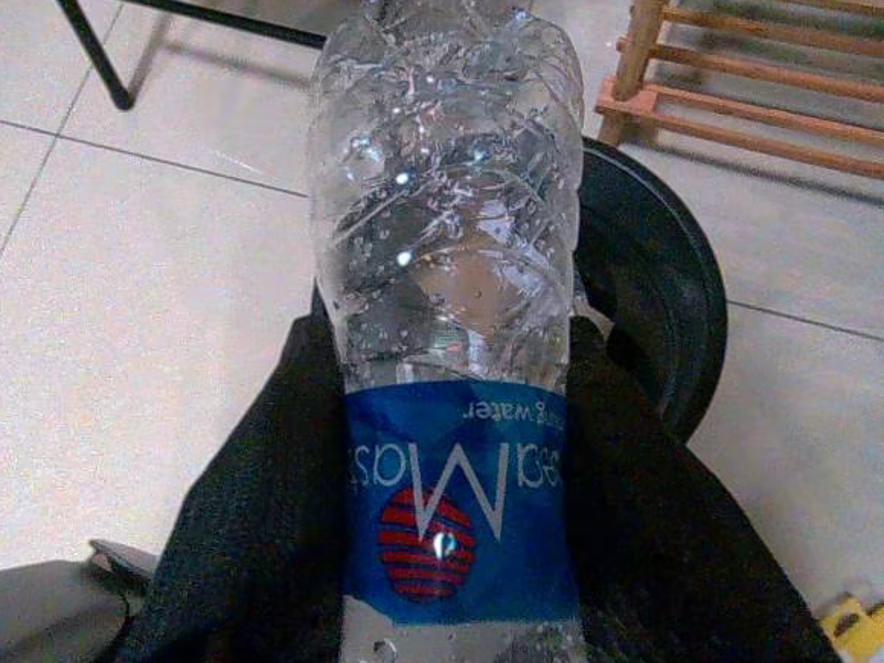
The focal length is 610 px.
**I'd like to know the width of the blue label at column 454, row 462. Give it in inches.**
1 inch

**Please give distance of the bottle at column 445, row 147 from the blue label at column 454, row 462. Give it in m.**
0.04 metres

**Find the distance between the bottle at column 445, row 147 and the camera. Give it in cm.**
8 centimetres

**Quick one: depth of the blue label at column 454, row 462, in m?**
0.06 metres

